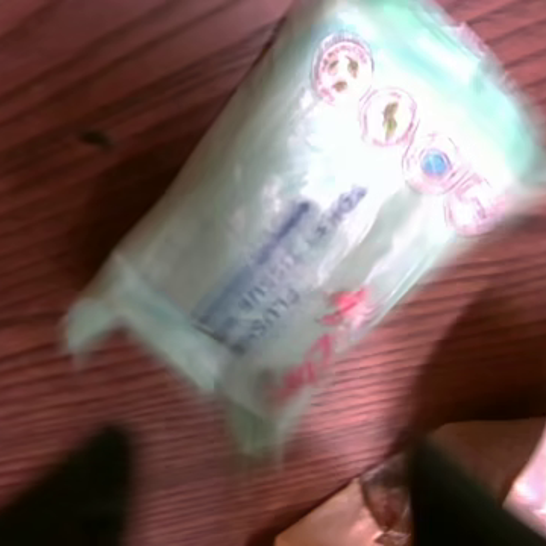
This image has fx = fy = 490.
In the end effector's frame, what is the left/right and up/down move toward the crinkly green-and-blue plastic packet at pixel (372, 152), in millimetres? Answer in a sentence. The alignment correction needed for the crinkly green-and-blue plastic packet at pixel (372, 152) in the end effector's frame is 27 millimetres to the right and 47 millimetres up.
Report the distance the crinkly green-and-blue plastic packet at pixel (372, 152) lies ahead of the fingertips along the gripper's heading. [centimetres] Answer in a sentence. The along-axis distance from the fingertips to the crinkly green-and-blue plastic packet at pixel (372, 152) works out to 5 centimetres.
